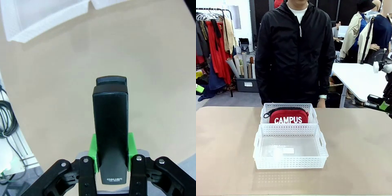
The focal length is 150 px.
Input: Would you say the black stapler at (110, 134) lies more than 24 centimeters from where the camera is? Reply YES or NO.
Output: NO
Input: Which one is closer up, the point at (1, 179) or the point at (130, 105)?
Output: The point at (130, 105)
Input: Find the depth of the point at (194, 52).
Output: 34.9 centimeters
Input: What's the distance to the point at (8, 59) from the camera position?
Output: 36.3 centimeters
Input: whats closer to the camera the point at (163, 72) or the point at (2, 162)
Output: The point at (163, 72)
